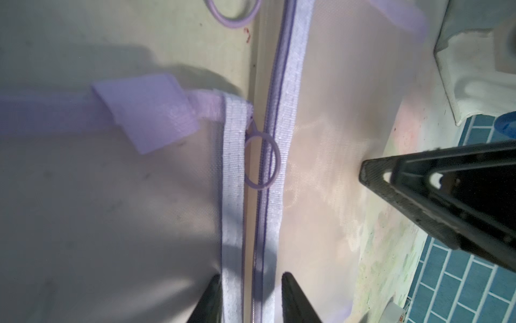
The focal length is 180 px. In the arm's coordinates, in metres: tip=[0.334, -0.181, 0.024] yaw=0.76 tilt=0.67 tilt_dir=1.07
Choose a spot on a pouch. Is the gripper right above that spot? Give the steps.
Pouch: at (321, 140)
Going straight down, the gripper lands at: (252, 275)
Gap right in the picture ≈ 0.051 m
Gap up in the picture ≈ 0.063 m
Picture right, in the arm's axes = (cos(yaw), sin(yaw)) = (cos(0.76), sin(0.76)) = (0.725, 0.689)
Picture up, in the arm's axes = (-sin(yaw), cos(yaw)) = (-0.689, 0.725)
Move = gap right × picture right + gap up × picture up = 0.051 × (0.725, 0.689) + 0.063 × (-0.689, 0.725) = (-0.006, 0.081) m
New position = tip + move = (0.334, -0.181) + (-0.006, 0.081) = (0.328, -0.100) m
Distance to move = √((-0.006)² + 0.081²) = 0.081 m
Lined up (within 0.02 m)? 0.081 ≥ 0.02, so no
